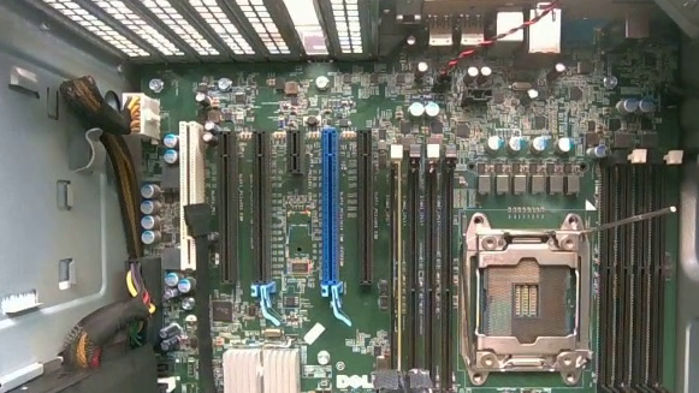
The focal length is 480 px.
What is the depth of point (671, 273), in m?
0.280
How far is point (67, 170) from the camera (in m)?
0.229
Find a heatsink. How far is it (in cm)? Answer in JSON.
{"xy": [260, 376], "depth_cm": 27.8}
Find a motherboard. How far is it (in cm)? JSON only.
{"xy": [410, 208], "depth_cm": 28.0}
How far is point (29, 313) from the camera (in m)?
0.203
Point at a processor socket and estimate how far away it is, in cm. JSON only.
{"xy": [525, 278], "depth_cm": 27.9}
